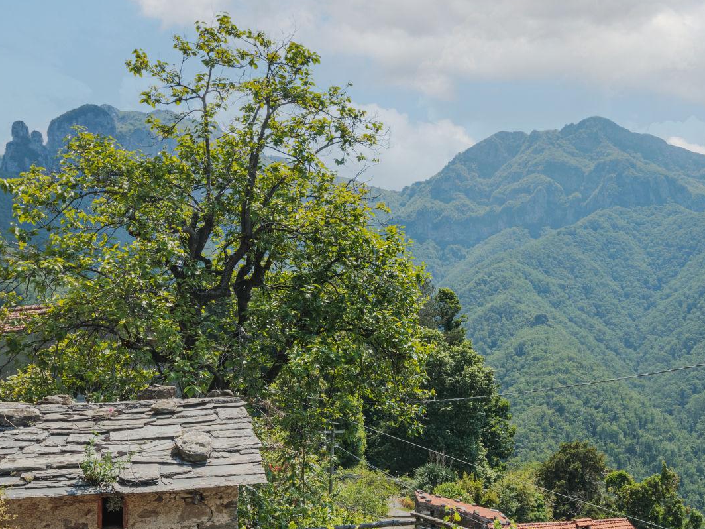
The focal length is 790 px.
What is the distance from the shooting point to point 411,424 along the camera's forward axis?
14.9 m

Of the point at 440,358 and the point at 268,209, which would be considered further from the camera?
the point at 440,358

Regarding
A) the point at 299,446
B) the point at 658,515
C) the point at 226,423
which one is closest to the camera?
the point at 226,423

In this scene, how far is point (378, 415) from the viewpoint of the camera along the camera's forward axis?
36003 millimetres

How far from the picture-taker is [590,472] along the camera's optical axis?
35.2 metres

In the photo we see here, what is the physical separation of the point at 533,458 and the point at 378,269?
6313cm

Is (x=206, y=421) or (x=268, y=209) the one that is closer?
(x=206, y=421)

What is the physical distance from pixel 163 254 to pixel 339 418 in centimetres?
427

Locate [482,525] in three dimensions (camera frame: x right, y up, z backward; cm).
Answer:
(315, -636, -1861)

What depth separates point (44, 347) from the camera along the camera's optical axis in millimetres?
15297

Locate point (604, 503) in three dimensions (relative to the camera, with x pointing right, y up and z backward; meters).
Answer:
(11.30, -10.73, -33.82)

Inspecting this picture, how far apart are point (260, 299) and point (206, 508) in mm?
7311

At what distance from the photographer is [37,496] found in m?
6.52

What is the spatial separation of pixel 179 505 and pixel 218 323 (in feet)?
23.7

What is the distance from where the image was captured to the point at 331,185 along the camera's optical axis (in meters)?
16.0

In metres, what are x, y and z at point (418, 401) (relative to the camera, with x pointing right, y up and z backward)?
(1.70, -3.51, -19.96)

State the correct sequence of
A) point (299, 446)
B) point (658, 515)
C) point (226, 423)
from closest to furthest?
point (226, 423)
point (299, 446)
point (658, 515)

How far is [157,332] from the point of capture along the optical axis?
43.8 feet

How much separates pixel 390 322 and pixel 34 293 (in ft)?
20.2

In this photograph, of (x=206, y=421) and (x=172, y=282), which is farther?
(x=172, y=282)

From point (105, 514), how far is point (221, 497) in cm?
99

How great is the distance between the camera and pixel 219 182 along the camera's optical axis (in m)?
15.5

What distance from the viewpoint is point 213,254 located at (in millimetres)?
16732
